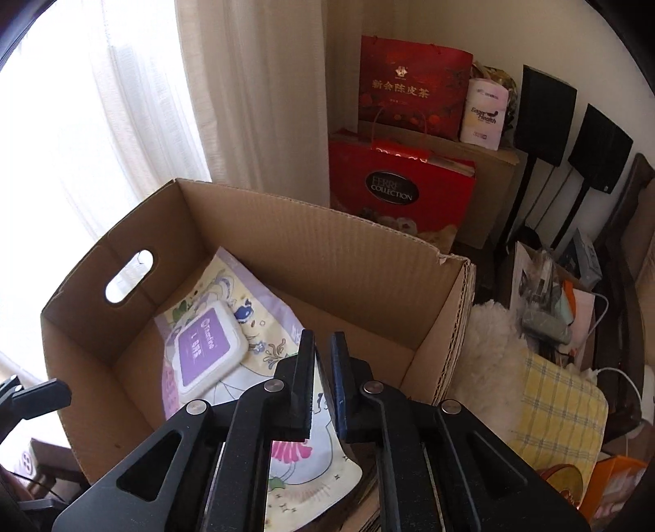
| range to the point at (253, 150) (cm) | 33 |
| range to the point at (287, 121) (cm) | 34 |
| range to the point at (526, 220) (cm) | 68 |
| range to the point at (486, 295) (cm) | 51 |
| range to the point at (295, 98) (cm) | 31 |
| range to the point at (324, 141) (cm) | 39 |
